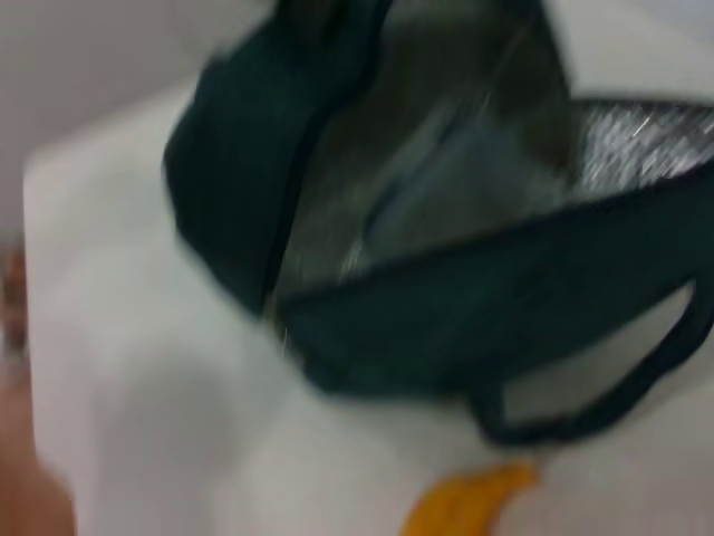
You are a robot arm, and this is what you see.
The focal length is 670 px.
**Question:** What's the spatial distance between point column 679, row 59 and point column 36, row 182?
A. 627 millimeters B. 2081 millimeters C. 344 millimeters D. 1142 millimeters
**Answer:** A

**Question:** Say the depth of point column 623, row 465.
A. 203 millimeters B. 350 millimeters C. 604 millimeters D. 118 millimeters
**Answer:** B

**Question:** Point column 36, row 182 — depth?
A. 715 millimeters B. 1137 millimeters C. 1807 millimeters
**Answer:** A

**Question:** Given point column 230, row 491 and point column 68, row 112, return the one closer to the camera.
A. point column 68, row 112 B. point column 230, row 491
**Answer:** B

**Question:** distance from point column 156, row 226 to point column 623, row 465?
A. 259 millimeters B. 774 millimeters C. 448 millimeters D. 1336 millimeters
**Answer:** C

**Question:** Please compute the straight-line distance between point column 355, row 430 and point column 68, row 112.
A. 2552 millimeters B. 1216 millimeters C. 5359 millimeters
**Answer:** B

